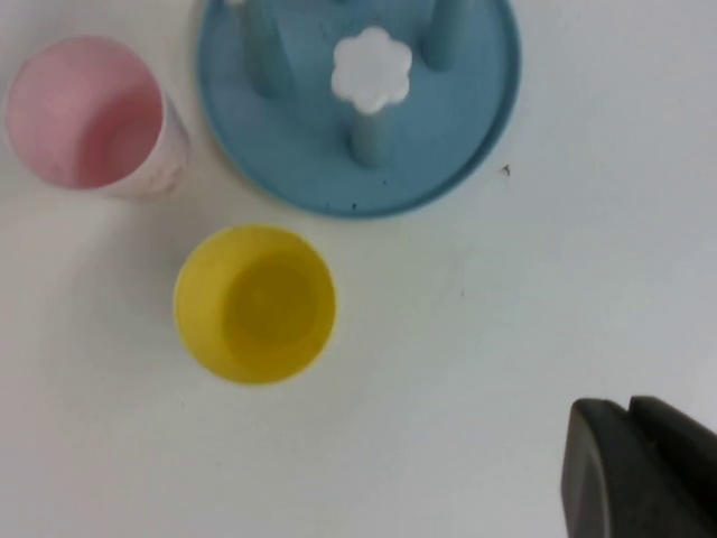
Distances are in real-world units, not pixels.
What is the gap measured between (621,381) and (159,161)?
292 mm

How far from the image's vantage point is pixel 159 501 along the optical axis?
405 mm

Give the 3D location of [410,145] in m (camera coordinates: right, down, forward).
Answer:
(0.035, -0.082, 0.417)

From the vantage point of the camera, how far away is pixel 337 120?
0.419 meters

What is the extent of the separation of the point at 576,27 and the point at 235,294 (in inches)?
10.45

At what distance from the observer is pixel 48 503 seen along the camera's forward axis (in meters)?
0.406

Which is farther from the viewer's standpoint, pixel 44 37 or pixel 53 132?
pixel 44 37

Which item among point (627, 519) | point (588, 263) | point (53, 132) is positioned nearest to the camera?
point (627, 519)

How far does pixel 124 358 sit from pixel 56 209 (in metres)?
0.101

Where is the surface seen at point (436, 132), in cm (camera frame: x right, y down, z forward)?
(5.1, -9.0, 41.7)

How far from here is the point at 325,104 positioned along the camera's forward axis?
0.420 meters

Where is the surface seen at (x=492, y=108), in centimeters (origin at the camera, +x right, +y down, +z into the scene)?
(8.5, -10.4, 41.7)

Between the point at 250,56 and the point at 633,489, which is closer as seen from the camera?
the point at 633,489

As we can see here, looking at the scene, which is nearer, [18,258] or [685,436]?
[685,436]

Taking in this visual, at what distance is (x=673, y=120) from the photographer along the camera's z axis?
16.40 inches

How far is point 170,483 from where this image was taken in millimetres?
406

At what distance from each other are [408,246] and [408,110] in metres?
0.084

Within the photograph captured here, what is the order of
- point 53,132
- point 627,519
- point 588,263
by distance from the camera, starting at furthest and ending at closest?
point 588,263
point 53,132
point 627,519

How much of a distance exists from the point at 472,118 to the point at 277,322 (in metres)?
0.173

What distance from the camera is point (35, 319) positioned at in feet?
1.356

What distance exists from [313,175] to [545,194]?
0.142 metres

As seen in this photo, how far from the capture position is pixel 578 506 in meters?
0.105

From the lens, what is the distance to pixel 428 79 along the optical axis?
16.52 inches
